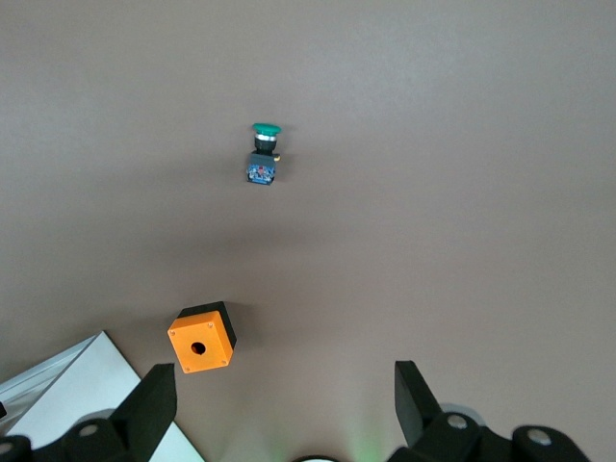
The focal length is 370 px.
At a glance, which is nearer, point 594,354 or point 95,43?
point 95,43

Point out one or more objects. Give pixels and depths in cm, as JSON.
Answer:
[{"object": "orange box", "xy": [200, 337], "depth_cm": 54.7}]

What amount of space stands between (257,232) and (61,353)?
0.398m

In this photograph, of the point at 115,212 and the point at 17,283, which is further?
the point at 17,283

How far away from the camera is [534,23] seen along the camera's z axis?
1.528 ft

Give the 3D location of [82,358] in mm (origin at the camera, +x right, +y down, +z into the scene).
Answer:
(-338, 187, 547)

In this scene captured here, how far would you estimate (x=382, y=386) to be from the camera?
2.110ft

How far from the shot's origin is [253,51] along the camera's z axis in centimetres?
48.4

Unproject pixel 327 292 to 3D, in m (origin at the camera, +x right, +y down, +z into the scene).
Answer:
(0.027, 0.094, 0.589)

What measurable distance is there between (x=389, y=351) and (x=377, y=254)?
0.578 ft

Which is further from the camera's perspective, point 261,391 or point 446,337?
point 261,391

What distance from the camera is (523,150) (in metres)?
0.515

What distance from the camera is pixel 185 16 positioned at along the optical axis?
47.2 centimetres

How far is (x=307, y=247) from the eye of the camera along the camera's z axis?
22.30 inches

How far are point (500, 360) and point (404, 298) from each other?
0.206 metres

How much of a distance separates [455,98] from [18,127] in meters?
0.607

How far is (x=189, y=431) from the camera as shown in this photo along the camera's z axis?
0.684 m

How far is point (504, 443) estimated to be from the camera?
4.01 inches
